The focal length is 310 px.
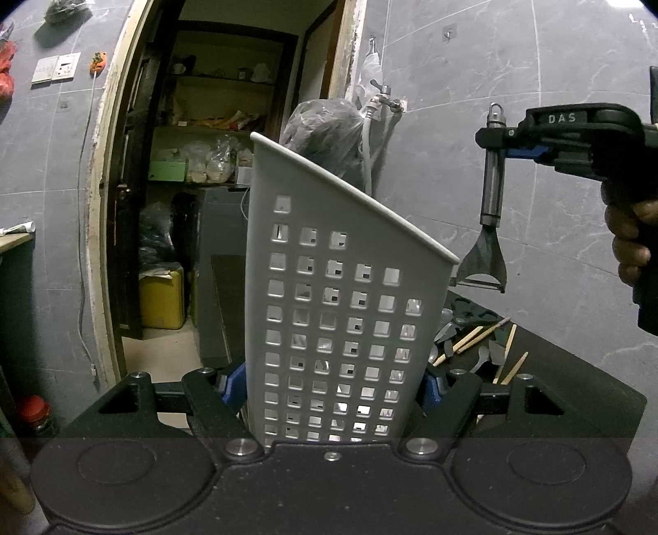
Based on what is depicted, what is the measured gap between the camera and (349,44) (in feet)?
2.70

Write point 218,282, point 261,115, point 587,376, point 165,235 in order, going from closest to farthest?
point 587,376
point 218,282
point 165,235
point 261,115

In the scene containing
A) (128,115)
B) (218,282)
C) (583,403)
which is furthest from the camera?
(128,115)

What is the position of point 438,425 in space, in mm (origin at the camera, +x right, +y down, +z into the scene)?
(26, 35, 68)

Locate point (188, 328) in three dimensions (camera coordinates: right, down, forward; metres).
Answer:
(-0.873, 0.268, 1.714)

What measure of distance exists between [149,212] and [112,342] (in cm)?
105.8

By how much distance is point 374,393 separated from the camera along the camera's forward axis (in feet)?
0.36

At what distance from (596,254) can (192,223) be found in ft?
5.37

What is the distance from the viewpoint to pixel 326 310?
0.339 ft

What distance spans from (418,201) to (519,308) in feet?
1.28

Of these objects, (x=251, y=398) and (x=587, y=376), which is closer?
(x=251, y=398)

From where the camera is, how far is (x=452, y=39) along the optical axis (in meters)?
0.57

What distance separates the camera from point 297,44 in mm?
1696

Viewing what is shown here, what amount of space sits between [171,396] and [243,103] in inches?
87.88

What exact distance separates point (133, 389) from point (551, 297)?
56.0 cm

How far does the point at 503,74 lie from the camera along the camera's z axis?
46.1cm

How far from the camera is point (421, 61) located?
685 millimetres

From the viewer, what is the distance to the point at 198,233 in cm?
123.5

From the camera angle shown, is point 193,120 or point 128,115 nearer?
point 128,115

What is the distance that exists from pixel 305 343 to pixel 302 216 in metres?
0.04

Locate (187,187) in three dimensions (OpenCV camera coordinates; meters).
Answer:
(-0.973, -0.647, 1.832)

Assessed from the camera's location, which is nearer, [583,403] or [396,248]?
[396,248]

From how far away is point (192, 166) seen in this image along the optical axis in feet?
6.02
